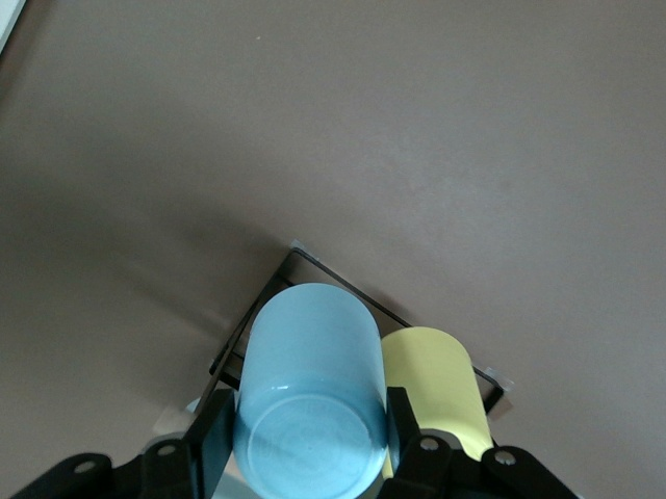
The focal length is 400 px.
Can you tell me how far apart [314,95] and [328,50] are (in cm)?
3.4

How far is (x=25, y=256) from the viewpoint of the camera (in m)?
0.327

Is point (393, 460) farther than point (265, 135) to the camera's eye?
No

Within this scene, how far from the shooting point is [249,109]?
1.026 ft

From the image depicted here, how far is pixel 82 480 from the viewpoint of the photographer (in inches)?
3.88

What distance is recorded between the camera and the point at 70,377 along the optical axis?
1.147ft

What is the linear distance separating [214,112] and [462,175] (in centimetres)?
20.4

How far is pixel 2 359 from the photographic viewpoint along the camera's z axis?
343 millimetres

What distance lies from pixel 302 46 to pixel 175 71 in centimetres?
9.8

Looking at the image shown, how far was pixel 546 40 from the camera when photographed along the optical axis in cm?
31.2

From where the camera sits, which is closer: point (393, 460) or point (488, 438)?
point (393, 460)

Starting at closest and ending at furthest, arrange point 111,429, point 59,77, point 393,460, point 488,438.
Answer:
point 393,460, point 488,438, point 59,77, point 111,429

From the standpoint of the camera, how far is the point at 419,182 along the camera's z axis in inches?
12.98

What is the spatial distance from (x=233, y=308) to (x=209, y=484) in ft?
0.739

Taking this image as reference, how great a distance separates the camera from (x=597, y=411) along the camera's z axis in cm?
38.0

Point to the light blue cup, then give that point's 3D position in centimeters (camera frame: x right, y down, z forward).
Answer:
[310, 400], at (-0.9, 5.0, 13.6)

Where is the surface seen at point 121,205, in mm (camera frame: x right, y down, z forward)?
(-173, -39, 323)

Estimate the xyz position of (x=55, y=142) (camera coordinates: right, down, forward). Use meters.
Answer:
(-0.219, -0.087, 0.311)
